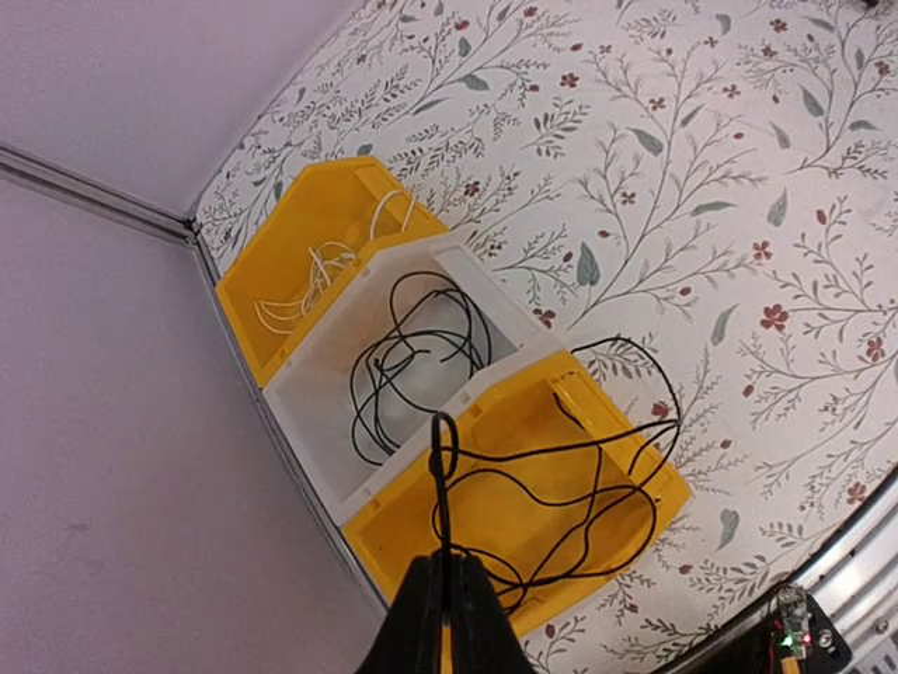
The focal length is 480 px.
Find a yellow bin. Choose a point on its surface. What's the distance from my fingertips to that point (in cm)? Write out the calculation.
Where the fingertips would meet: at (446, 572), depth ≈ 9.4 cm
Yellow bin: at (326, 214), depth ≈ 40.3 cm
Forward = object depth - fingertip depth = 40.3 - 9.4 = 30.9 cm
Right of the fingertips ≈ -10.4 cm
Down from the fingertips ≈ -15.4 cm
Straight-line distance = sqrt(forward^2 + right^2 + down^2) = sqrt(30.9^2 + (-10.4)^2 + (-15.4)^2) = 36.1 cm
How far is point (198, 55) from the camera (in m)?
0.461
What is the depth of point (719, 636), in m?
0.234
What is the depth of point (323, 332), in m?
0.323
